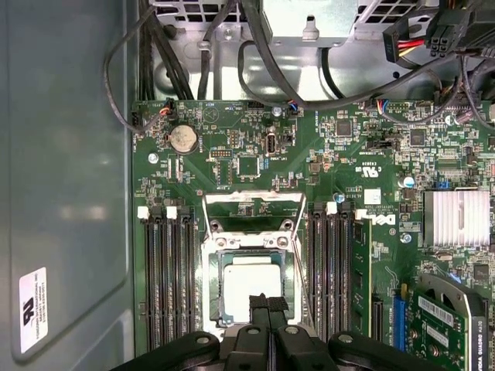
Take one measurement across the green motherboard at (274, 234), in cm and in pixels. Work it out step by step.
Real size ~ 23.4 cm
Opposite edges: (133, 234), (441, 236)
Size in the image = sqrt((441 - 133)**2 + (236 - 234)**2) = 308 px
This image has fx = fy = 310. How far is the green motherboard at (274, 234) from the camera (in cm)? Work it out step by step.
Depth = focal length * real size / size in the image = 310 * 23.4 / 308 = 23.6 cm
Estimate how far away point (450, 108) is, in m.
0.23
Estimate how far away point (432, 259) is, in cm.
23.9
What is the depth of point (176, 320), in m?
0.23
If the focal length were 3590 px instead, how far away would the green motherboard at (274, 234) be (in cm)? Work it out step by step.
Depth = focal length * real size / size in the image = 3590 * 23.4 / 308 = 272.7 cm
